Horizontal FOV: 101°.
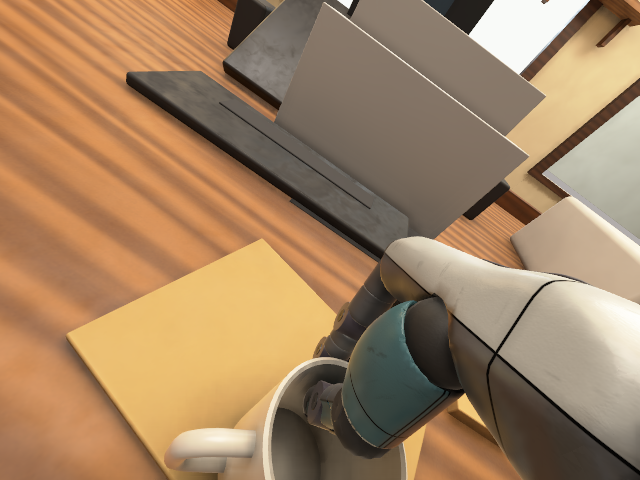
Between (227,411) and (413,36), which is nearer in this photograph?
(227,411)

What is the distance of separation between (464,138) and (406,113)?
0.373 feet

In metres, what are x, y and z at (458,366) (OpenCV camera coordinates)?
(0.040, 0.037, 0.076)

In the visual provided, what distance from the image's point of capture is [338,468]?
18.3cm

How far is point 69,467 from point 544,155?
3344 mm

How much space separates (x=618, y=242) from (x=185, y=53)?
1119mm

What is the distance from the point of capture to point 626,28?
6.277ft

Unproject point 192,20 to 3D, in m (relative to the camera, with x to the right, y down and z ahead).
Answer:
(-0.398, -0.685, 0.820)

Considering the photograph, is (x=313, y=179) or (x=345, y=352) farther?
(x=313, y=179)

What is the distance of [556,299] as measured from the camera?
63mm

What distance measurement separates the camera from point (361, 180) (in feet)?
1.886

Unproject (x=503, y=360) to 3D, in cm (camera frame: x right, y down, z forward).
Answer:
(4.4, 2.9, 6.4)

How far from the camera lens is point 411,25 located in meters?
0.454

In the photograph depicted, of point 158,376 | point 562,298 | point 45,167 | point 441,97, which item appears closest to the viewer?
point 562,298

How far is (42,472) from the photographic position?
0.481 ft

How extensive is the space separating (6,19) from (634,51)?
3.393 metres

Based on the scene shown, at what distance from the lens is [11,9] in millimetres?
407

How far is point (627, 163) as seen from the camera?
2.286 metres

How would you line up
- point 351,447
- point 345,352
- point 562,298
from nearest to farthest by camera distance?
point 562,298, point 351,447, point 345,352

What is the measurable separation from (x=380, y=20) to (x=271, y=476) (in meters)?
0.615

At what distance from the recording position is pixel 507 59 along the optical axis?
2171 mm

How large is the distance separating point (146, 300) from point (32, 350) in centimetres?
6.9

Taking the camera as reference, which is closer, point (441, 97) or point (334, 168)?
point (441, 97)
